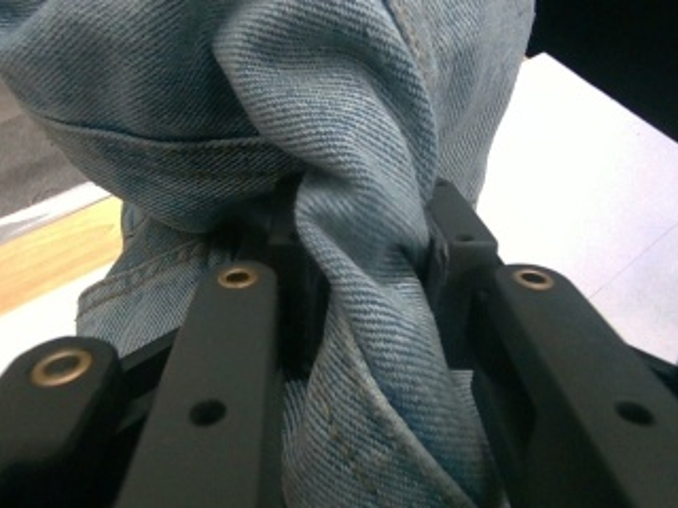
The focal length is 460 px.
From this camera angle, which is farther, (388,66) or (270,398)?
(388,66)

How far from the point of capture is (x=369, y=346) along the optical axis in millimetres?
79

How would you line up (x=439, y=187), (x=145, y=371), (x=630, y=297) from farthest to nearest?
(x=630, y=297) > (x=439, y=187) > (x=145, y=371)

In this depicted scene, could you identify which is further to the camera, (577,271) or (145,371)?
(577,271)

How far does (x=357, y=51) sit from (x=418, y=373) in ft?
0.189

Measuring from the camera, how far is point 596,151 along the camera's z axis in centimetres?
59.0

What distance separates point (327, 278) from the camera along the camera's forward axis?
0.086 metres

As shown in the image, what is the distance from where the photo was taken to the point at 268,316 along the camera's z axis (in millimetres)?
71

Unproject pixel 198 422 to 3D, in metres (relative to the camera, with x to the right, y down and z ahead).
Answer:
(-0.017, 0.021, 0.056)

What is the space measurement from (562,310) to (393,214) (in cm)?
3.3

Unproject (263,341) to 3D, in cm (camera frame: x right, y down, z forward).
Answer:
(-1.1, 1.3, 6.6)

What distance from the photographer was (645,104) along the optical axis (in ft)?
2.586

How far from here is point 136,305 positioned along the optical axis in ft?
0.410

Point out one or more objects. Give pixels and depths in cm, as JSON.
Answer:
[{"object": "denim garment", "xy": [359, 212], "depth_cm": 8.4}]

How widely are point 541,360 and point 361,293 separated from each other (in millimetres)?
31

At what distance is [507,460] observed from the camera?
2.88 inches

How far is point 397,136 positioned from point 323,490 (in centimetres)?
6.6

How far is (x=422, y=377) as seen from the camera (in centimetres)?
8.0
